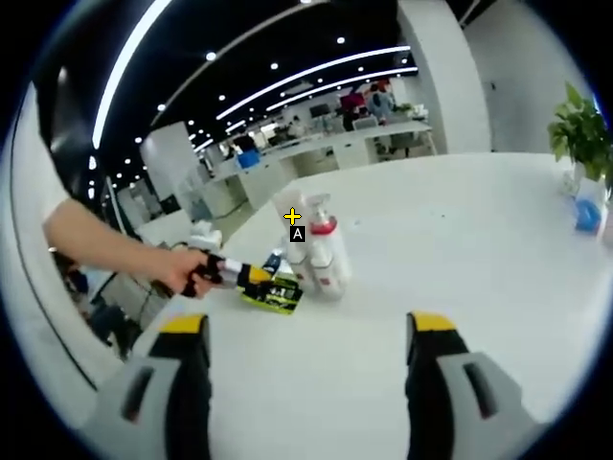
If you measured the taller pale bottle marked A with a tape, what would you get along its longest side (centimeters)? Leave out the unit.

9.0

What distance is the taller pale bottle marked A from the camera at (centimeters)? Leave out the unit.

31.3

